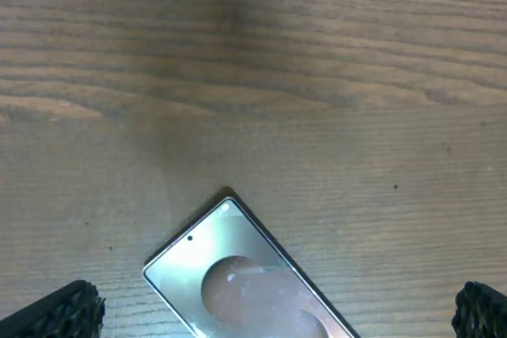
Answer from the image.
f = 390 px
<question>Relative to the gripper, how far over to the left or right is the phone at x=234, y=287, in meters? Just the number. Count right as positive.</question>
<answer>-0.031</answer>
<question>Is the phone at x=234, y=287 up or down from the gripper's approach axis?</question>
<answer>down</answer>
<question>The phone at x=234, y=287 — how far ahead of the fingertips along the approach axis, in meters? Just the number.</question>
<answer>0.127</answer>
